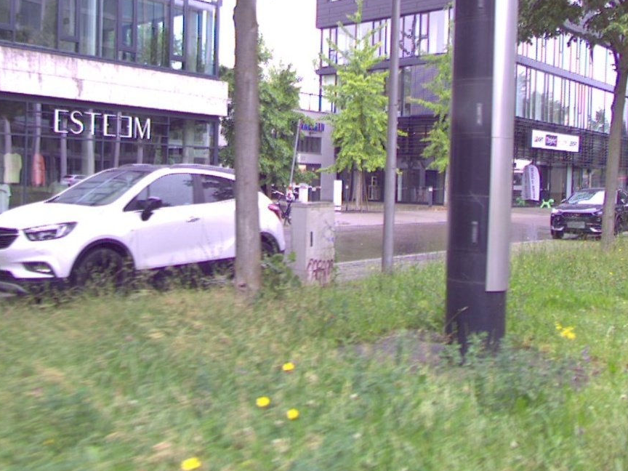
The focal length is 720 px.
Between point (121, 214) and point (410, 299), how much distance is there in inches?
130

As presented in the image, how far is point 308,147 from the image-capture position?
44.3m

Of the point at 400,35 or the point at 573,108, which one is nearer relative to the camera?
the point at 400,35

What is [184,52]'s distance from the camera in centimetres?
3873

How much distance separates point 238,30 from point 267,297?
2.48 meters

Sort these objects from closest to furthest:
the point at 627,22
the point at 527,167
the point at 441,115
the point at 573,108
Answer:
the point at 627,22
the point at 441,115
the point at 527,167
the point at 573,108

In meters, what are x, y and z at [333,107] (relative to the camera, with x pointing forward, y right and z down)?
(46.73, 1.24, -8.01)

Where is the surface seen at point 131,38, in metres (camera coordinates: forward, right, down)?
(21.42, -5.59, -5.81)

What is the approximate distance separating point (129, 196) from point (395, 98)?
4.21m

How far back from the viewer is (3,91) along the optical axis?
18.2 metres

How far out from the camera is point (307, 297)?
7.27m

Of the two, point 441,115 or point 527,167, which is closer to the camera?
point 441,115

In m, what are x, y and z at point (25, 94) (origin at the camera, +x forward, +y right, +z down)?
(18.72, -7.85, -3.68)

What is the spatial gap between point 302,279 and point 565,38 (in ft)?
32.3

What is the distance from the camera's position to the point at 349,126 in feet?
104

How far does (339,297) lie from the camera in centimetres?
769

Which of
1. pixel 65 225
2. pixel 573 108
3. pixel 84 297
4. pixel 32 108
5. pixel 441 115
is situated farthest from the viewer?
pixel 573 108

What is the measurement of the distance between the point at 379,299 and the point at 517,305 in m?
1.38

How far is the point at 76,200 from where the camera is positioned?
8.04m

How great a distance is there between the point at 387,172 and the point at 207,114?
14701mm

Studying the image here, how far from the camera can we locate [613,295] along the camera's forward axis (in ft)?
28.8

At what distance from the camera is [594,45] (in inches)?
607
